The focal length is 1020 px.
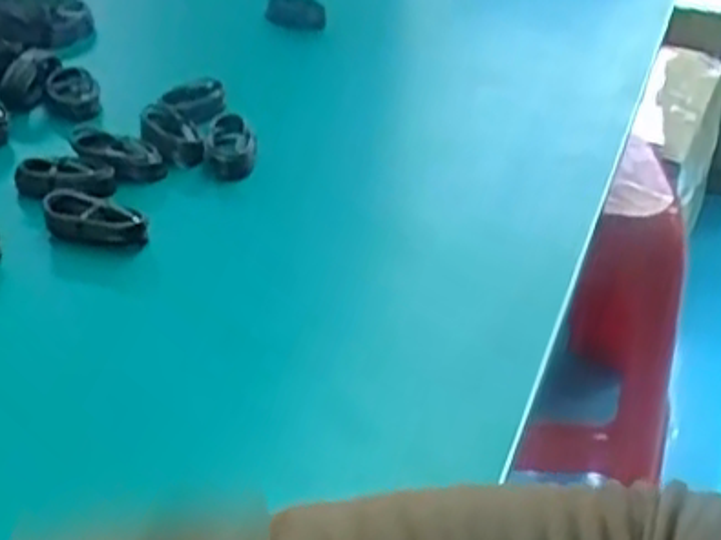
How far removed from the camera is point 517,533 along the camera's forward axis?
12.26 inches

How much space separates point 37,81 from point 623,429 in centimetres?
92.3

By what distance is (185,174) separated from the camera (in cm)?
77.4

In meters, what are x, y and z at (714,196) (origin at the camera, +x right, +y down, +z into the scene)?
(0.711, -0.149, 2.085)

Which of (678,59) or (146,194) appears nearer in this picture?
(146,194)

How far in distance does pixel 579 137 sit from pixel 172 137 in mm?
314

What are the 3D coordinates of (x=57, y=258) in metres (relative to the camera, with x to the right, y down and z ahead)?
(-0.203, -0.008, 0.679)

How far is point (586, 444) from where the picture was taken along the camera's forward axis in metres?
1.423

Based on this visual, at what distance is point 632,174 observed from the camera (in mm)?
1225

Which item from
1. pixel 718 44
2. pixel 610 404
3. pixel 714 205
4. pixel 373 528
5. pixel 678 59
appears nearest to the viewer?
pixel 373 528

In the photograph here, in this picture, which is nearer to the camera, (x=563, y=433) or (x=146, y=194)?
(x=146, y=194)

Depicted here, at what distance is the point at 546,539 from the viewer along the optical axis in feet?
1.024

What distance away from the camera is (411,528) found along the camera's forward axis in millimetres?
305

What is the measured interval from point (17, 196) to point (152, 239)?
11.4 cm

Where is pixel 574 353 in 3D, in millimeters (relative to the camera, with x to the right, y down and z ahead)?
(274, 107, 1326)

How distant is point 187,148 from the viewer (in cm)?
77.8

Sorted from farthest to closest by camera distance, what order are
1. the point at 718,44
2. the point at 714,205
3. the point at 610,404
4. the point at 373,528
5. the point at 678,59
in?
1. the point at 714,205
2. the point at 718,44
3. the point at 678,59
4. the point at 610,404
5. the point at 373,528

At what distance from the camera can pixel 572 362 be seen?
1.334 metres

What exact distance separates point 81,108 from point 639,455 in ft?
3.106

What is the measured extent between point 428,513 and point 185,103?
58.9 centimetres

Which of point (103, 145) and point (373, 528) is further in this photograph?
point (103, 145)

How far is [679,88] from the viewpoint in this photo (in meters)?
1.582

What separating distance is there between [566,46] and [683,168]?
66.7 centimetres
